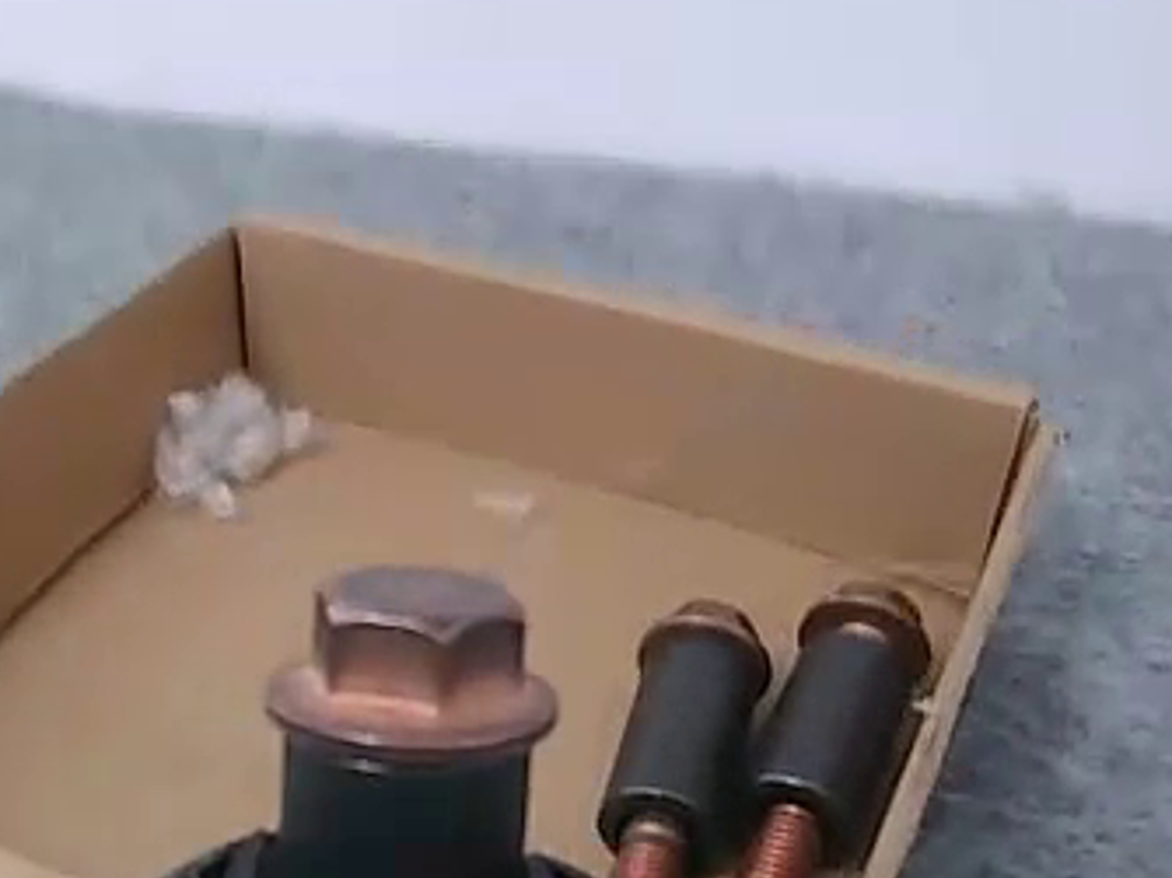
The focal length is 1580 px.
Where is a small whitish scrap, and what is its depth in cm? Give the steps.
Pixel: (222, 439)
Opposite edges: (166, 490), (265, 396)
Size in the image = sqrt((265 - 166)^2 + (490 - 396)^2) = 137 px
Real size: about 2.8 cm
Distance = focal length * real size / size in the image = 1580 * 2.8 / 137 = 32.3 cm
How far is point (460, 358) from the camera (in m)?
0.32
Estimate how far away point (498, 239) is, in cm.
41.5
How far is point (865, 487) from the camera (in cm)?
29.4
